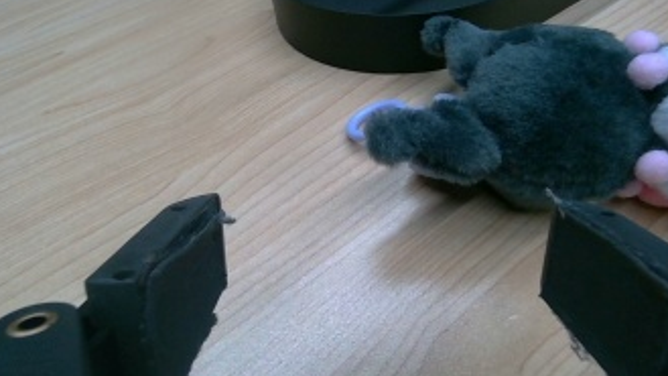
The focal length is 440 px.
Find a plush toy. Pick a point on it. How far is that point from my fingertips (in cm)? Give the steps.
Where the fingertips would meet: pixel (378, 226), depth ≈ 11.4 cm
Plush toy: pixel (543, 133), depth ≈ 13.0 cm
Forward = object depth − fingertip depth = 13.0 − 11.4 = 1.6 cm
Right of the fingertips ≈ 5.0 cm
Down from the fingertips ≈ -2.6 cm
Distance = √(forward² + right² + down²) = √(1.6² + 5.0² + (-2.6)²) = 5.9 cm
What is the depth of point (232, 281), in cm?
15.2
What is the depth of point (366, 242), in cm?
15.7
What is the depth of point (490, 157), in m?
0.132
